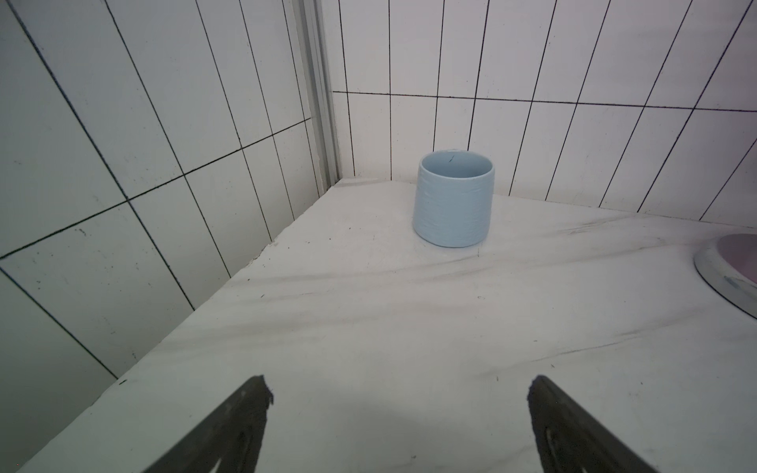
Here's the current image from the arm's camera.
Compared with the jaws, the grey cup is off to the right.
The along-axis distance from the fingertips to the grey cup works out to 9 inches.
